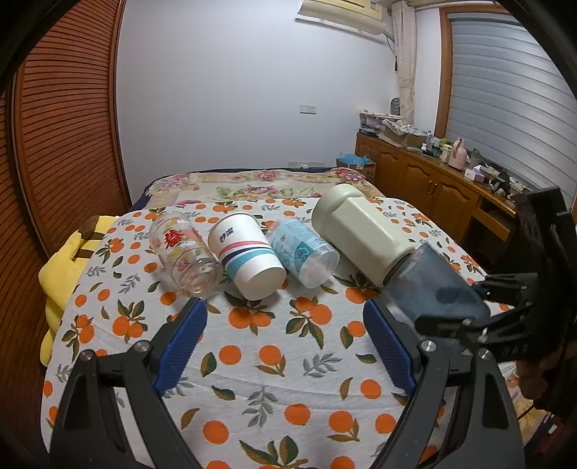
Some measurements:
Operator: Could a parallel gripper set to 1 in close around the striped paper cup at [237, 240]? Reply YES or NO.
Robot: NO
Operator: From end to end, how long is the striped paper cup at [237, 240] (inches)? Number only.
Robot: 4.1
Operator: what is distance of the wooden sideboard at [439, 189] to the camera
Report lengths in inches. Number only.
Robot: 50.1
